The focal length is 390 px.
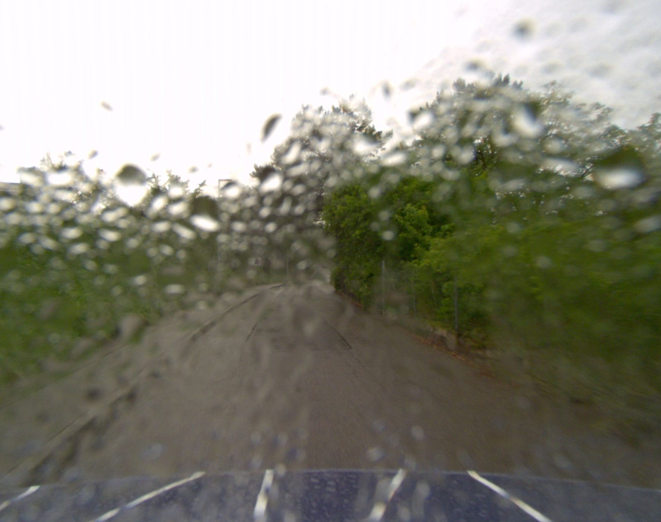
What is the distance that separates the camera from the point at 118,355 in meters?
6.47

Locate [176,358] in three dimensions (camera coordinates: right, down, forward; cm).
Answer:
(-274, 171, 653)

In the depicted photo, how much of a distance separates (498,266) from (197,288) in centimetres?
1417

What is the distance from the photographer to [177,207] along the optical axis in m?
26.5

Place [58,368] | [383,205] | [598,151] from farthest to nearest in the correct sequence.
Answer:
1. [598,151]
2. [383,205]
3. [58,368]

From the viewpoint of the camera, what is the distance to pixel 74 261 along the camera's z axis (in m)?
10.2

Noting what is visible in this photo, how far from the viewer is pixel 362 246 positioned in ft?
46.6

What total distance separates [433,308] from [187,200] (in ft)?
75.1

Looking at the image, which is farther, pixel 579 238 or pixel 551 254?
pixel 551 254

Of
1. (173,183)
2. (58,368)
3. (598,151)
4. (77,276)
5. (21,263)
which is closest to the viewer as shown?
(58,368)

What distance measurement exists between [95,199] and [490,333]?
21324 millimetres

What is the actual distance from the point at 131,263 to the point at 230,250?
68.6ft

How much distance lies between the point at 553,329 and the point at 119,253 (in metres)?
12.8

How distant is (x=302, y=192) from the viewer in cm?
1878

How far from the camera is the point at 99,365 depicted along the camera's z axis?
5795mm

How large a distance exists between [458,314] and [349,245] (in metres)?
7.02

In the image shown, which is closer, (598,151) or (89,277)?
(89,277)

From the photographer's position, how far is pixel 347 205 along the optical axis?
1210 cm

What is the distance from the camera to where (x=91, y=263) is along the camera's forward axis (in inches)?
436

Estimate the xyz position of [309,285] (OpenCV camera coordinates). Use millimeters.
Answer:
(-2143, 2135, 33711)

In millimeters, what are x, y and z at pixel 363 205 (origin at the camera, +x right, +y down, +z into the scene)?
(824, -1591, 11677)

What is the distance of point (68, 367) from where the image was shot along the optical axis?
535 centimetres
